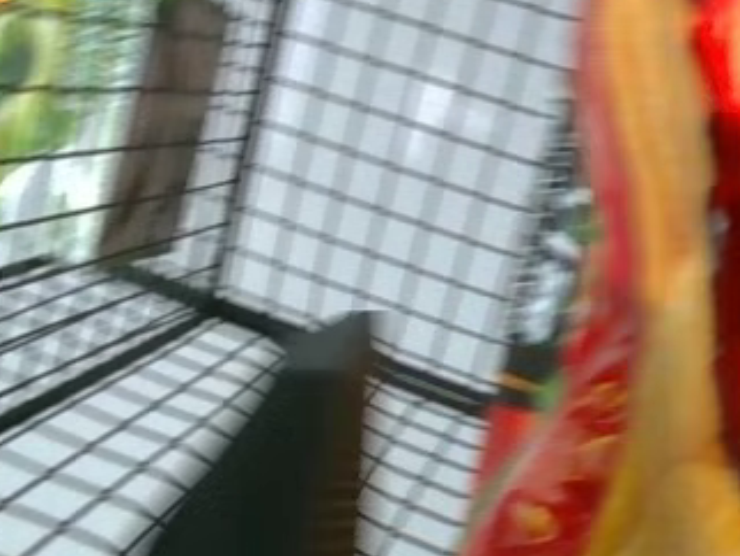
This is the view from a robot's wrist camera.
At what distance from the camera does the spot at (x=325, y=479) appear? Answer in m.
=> 0.081m
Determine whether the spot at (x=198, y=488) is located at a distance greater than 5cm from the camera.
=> yes
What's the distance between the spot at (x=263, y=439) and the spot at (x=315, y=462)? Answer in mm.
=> 5mm
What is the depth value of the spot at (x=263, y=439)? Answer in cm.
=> 8.2cm
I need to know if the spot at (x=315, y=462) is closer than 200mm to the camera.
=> yes
